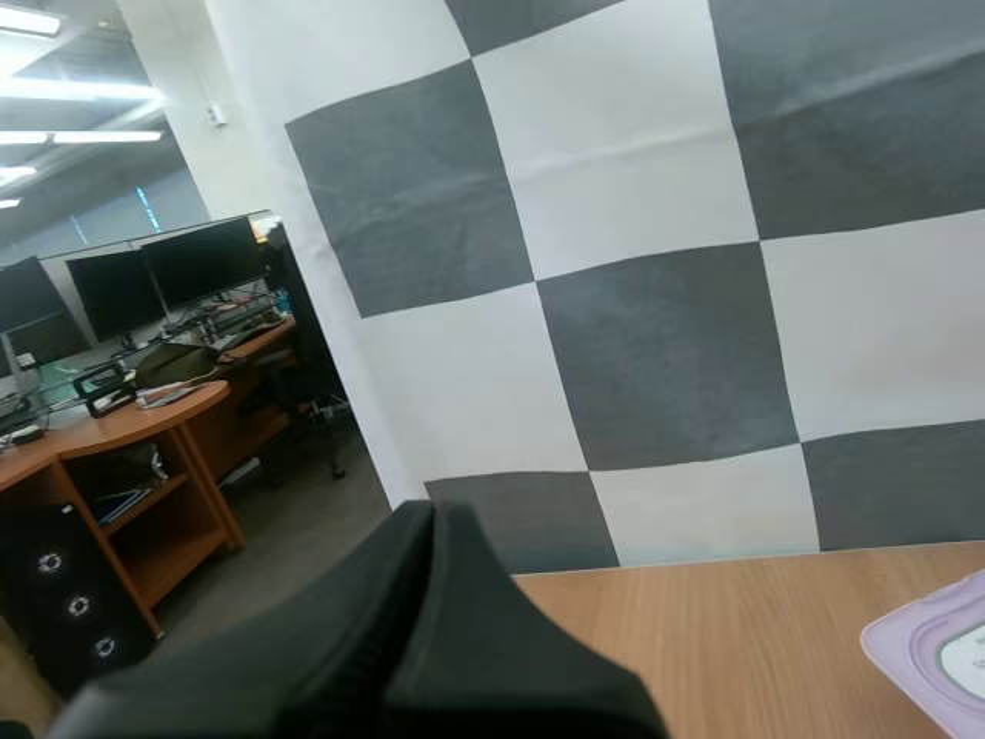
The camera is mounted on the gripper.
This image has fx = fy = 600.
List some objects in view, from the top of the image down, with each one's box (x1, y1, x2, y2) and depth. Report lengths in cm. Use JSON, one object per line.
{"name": "checkered cloth", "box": [212, 0, 985, 571], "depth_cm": 40.8}
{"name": "fluorescent ceiling light", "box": [0, 77, 162, 100], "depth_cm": 358.8}
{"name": "black computer monitor", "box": [143, 217, 266, 309], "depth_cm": 277.0}
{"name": "black office chair", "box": [243, 225, 348, 483], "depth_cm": 308.2}
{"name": "black computer monitor", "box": [66, 251, 166, 340], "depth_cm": 237.5}
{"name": "black computer monitor", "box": [0, 257, 89, 377], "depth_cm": 214.4}
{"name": "wooden desk", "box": [188, 316, 296, 480], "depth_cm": 281.3}
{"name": "black bag", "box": [134, 343, 220, 390], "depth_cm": 240.4}
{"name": "wooden desk", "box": [0, 382, 243, 633], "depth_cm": 235.7}
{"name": "black computer tower", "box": [0, 505, 155, 697], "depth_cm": 170.5}
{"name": "wooden desk", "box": [517, 542, 985, 739], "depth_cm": 38.4}
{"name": "light purple plastic container", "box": [862, 571, 985, 739], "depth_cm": 26.5}

